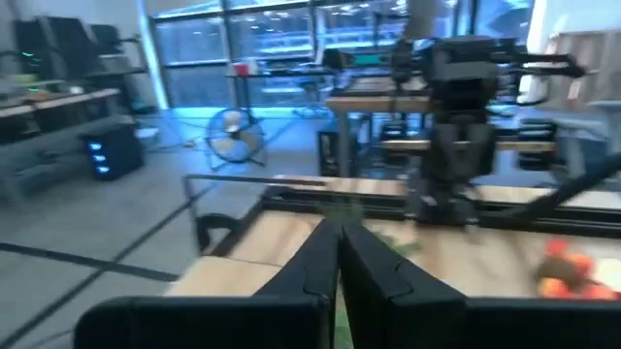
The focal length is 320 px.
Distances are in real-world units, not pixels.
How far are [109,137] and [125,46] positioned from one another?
153.1cm

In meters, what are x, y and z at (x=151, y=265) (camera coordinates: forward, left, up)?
(1.857, 0.955, -0.521)

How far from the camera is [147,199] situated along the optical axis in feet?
8.72

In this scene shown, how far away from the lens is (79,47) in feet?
10.89

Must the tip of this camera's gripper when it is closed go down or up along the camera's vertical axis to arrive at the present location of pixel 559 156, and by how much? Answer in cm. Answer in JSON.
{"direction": "up", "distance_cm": 4.1}

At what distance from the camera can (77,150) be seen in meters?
3.35

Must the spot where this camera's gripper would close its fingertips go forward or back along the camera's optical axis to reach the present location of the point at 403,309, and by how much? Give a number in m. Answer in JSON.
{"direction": "back", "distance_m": 0.058}

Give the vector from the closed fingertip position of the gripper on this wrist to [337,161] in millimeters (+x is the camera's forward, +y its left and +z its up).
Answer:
(2360, -183, 146)

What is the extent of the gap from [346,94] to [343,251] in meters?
1.89

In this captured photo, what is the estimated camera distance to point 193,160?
3.44m

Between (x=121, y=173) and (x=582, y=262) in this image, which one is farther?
(x=121, y=173)

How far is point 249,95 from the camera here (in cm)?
426.7

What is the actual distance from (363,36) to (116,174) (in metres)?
3.21

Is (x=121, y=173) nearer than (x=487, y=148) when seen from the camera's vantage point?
No

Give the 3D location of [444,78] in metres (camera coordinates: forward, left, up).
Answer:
(0.367, -0.155, 0.117)

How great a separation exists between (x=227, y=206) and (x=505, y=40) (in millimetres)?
2104

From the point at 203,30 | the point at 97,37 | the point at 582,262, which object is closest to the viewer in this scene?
the point at 582,262

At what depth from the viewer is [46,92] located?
286.2 centimetres

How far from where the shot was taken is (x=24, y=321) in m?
1.53

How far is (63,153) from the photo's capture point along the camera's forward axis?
10.600 ft

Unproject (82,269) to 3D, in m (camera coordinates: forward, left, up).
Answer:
(1.865, 1.377, -0.555)

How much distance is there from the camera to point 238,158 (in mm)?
3139

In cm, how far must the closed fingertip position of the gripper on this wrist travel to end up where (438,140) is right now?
28.1

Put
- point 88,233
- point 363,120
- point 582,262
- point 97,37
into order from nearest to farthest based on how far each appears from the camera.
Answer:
point 582,262 < point 88,233 < point 363,120 < point 97,37

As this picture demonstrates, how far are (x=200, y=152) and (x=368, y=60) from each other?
7.352 ft

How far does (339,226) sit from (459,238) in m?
0.53

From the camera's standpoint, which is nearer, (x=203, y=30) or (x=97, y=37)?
(x=97, y=37)
